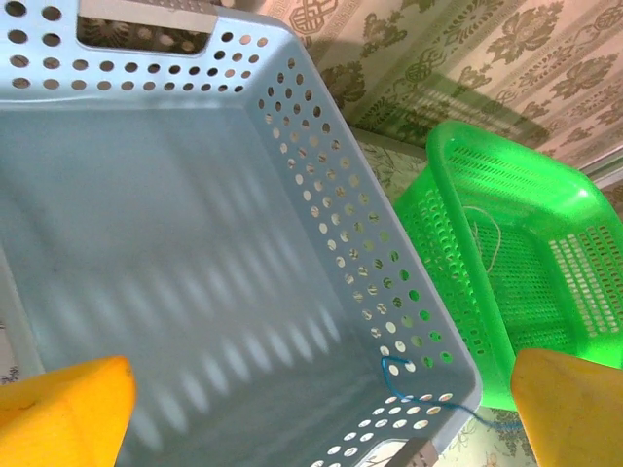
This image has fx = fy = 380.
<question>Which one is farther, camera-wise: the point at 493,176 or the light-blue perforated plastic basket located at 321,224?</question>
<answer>point at 493,176</answer>
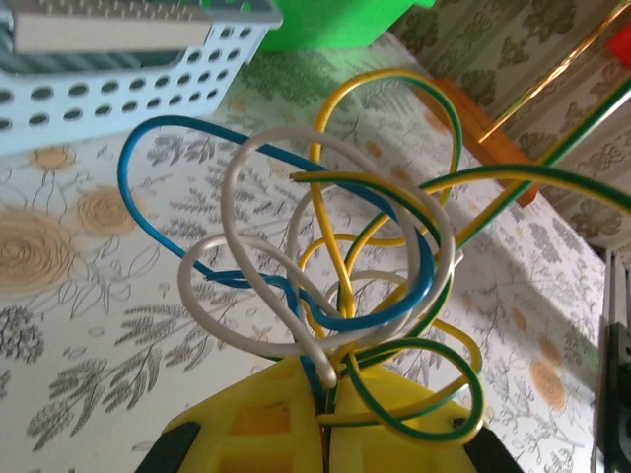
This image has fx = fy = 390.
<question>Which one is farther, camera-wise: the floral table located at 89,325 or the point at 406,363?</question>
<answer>point at 406,363</answer>
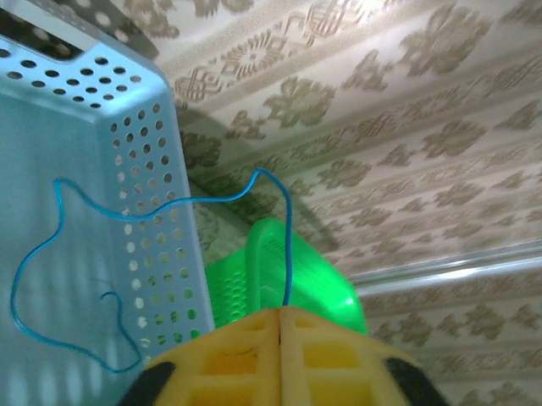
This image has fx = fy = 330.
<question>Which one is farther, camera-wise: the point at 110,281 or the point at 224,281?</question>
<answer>point at 224,281</answer>
